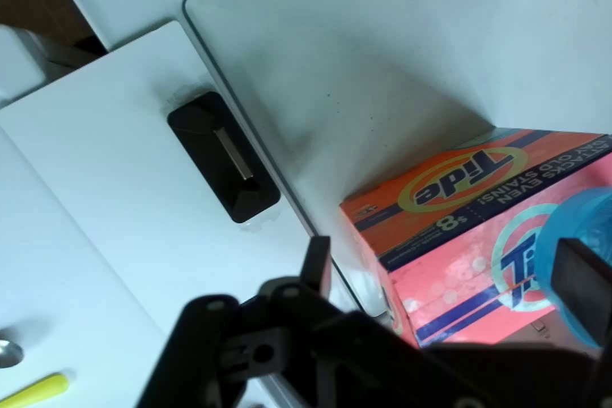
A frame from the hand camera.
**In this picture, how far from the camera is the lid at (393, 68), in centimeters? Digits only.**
48.6

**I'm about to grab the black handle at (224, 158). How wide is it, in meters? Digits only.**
0.061

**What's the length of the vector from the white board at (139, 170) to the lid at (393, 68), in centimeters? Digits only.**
30.4

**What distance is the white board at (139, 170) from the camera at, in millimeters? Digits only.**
446

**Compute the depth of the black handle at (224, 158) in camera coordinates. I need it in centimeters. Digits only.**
44.7

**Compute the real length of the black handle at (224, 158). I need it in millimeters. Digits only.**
135

